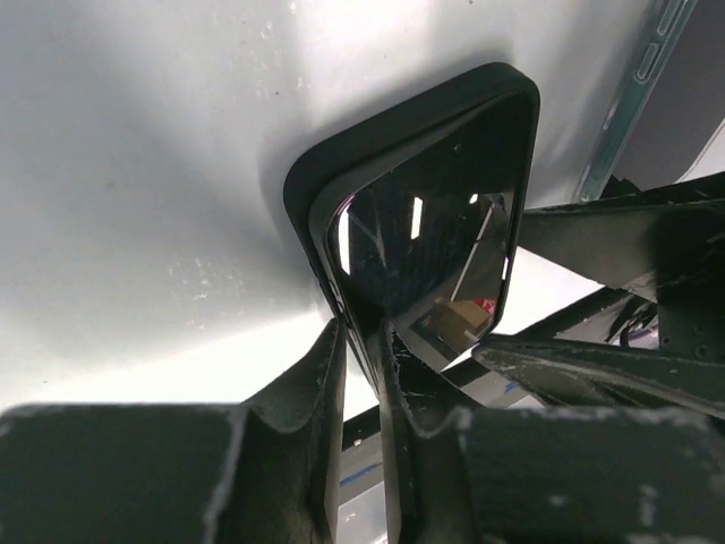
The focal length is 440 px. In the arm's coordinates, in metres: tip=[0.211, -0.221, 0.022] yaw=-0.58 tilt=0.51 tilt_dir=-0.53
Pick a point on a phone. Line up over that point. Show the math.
Phone: pixel (431, 238)
Spot straight below the gripper: (339, 296)
Error right in the image ≈ 0.026 m
Error up in the image ≈ 0.030 m
Image right, in the arm's axes = (cos(yaw), sin(yaw)) = (cos(-0.58), sin(-0.58)) = (0.836, -0.548)
Image up, in the arm's axes = (-sin(yaw), cos(yaw)) = (0.548, 0.836)
Move = error right * image right + error up * image up = 0.026 * (0.836, -0.548) + 0.030 * (0.548, 0.836) = (0.038, 0.011) m
Goal = tip + move = (0.211, -0.221) + (0.038, 0.011) = (0.249, -0.210) m
Distance to move = sqrt(0.038^2 + 0.011^2) = 0.040 m
Lined up before the move (within 0.02 m)? 0.040 >= 0.02, so no
